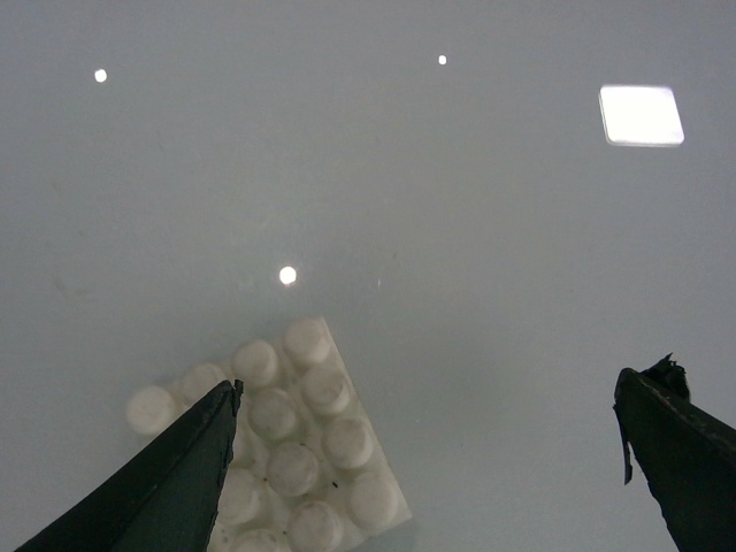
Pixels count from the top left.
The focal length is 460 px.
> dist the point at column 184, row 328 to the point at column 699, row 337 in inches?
~13.7 inches
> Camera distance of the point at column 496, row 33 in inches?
~16.8 inches
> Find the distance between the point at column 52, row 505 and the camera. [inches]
~11.0 inches
